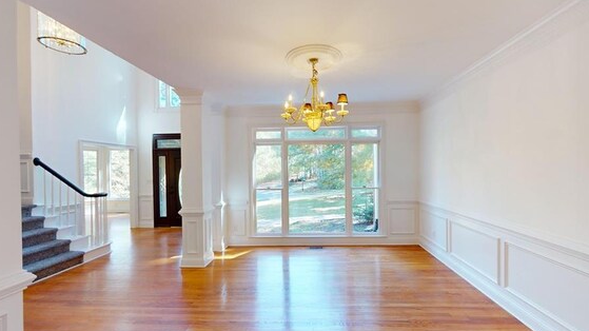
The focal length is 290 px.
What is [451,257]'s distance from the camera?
13.3 feet

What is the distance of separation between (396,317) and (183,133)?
3.59 metres

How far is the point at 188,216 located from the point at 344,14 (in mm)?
3451

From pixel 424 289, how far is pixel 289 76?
3.00 meters

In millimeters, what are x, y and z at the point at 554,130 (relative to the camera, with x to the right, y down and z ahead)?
(2032, -275, 2227)

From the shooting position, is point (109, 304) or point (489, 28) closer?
point (489, 28)

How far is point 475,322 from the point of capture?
2623 millimetres

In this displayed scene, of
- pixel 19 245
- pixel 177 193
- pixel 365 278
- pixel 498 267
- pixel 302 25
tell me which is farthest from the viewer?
pixel 177 193

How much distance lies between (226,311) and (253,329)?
468 millimetres

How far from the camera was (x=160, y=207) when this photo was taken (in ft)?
25.4

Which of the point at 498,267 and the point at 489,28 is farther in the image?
the point at 498,267

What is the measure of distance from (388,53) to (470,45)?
0.75 metres

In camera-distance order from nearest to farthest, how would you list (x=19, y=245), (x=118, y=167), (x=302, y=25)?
(x=19, y=245), (x=302, y=25), (x=118, y=167)

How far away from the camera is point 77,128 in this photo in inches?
233

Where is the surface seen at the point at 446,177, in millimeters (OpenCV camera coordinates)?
(2215, 177, 4207)

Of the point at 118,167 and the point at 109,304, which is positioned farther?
the point at 118,167

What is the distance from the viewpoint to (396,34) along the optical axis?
250 cm

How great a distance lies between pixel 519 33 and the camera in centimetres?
246

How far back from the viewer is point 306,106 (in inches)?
115

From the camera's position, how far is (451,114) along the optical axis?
158 inches

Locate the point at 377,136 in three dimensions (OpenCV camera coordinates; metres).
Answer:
(1.56, -0.54, 5.46)

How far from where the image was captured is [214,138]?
202 inches

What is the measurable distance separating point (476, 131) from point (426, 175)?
5.66ft
